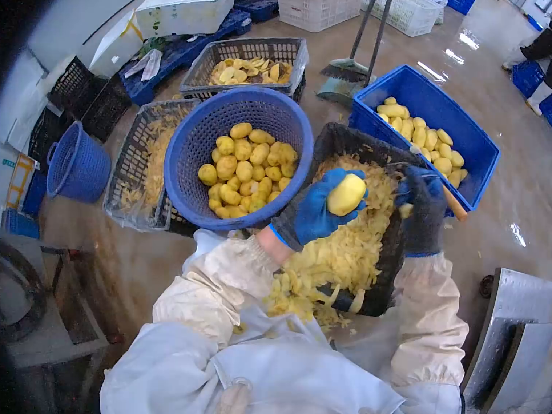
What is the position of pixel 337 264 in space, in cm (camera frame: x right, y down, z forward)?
(18.2, 17.4, 63.6)

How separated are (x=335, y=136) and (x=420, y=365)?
66.3cm

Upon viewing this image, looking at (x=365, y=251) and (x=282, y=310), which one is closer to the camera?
(x=282, y=310)

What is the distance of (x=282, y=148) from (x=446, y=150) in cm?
76.4

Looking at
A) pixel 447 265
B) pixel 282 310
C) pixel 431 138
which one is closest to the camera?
pixel 447 265

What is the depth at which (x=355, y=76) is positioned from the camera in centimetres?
91.7

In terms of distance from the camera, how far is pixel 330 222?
36.8 cm

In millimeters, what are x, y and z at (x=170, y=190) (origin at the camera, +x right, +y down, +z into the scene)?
(-306, -48, 589)

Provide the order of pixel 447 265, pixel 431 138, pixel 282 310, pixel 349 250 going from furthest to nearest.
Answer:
pixel 431 138, pixel 349 250, pixel 282 310, pixel 447 265

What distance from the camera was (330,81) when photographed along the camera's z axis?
3.284 feet

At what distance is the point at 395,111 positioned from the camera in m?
0.89

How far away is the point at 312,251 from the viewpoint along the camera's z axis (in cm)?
64.9

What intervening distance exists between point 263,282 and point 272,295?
0.742 feet

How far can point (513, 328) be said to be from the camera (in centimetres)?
44.0

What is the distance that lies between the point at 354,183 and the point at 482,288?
98.7 cm

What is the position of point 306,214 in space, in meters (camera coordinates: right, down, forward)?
(0.047, 0.011, 0.342)

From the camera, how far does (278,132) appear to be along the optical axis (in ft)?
2.67

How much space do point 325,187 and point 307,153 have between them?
0.837 ft

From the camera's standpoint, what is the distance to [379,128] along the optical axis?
0.70 m

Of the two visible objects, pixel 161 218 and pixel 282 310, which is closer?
pixel 282 310

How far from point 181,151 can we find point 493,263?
147.5 centimetres

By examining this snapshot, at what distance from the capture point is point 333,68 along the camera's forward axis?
0.92 m

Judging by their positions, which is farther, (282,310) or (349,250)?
(349,250)
